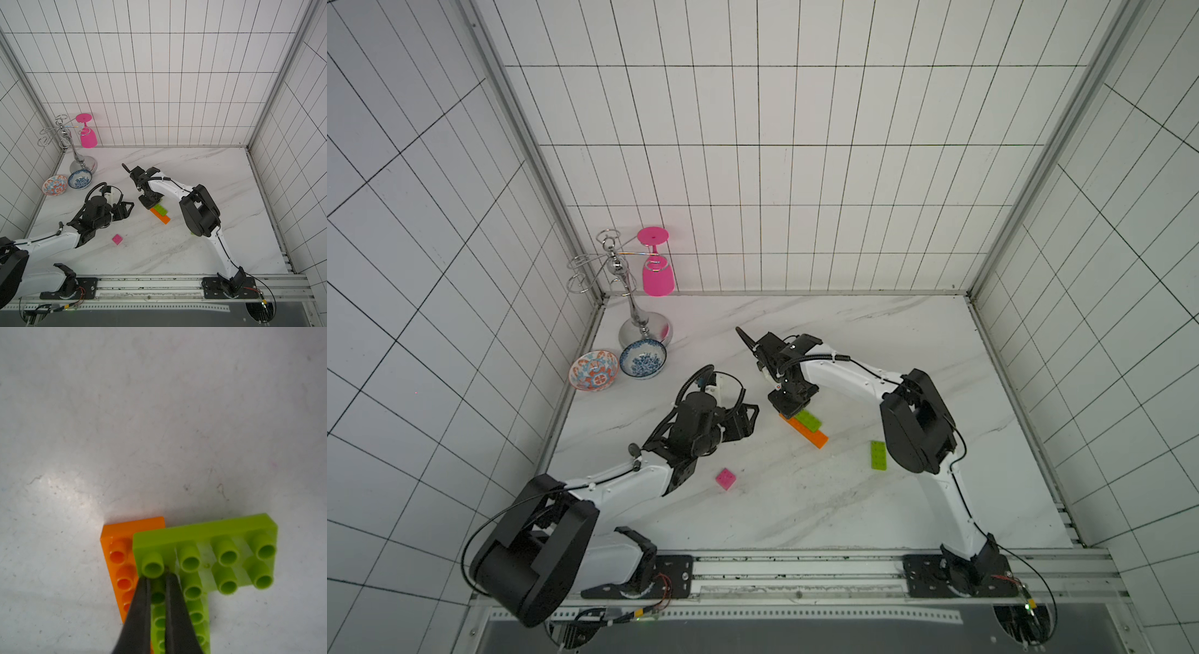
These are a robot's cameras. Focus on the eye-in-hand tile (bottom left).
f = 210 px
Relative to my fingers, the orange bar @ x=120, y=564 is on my left.
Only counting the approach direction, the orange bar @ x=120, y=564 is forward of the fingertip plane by 6 millimetres.
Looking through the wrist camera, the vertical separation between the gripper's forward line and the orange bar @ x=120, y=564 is 9 millimetres up.
